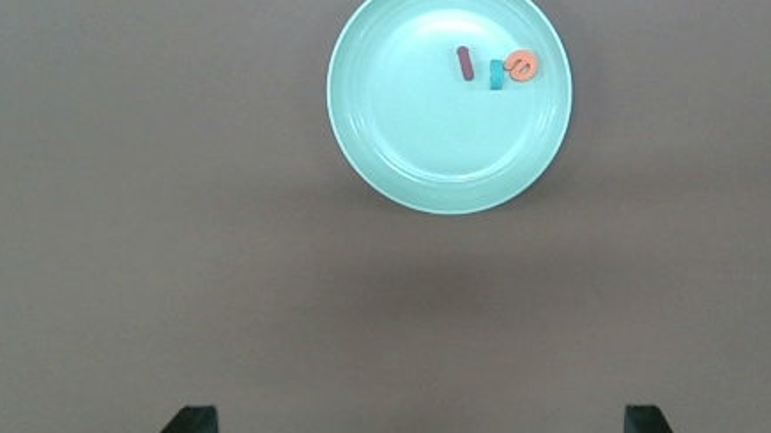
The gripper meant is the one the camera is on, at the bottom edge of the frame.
Hand cam up/down from the gripper's centerline for the green plate at (448,144): Up.
the green plate at (448,144) forward distance from tips along the gripper's pointing direction: 16.4 in.
